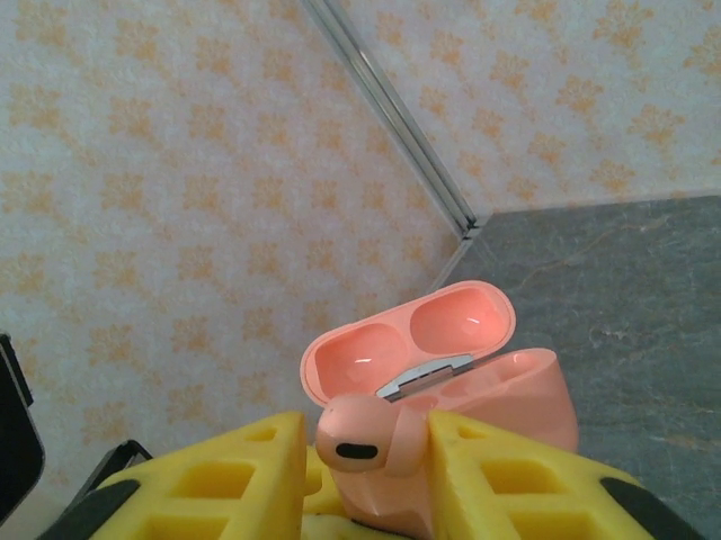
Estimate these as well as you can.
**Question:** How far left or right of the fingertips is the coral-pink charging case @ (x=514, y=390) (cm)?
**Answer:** right 3.4

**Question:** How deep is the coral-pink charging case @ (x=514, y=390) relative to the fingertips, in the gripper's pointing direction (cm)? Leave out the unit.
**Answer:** 1.0

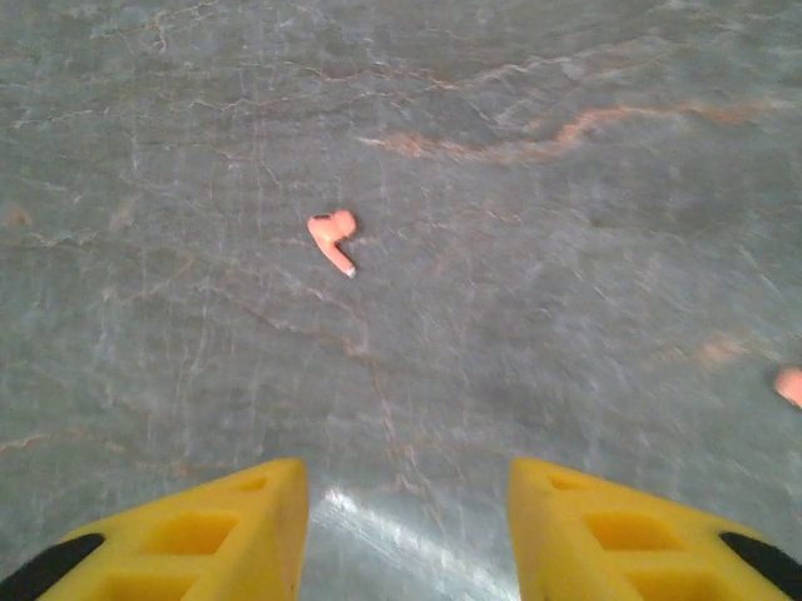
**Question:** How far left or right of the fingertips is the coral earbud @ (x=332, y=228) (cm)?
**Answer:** left 3.6

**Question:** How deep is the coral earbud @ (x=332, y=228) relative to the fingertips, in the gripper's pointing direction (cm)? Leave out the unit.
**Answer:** 15.8

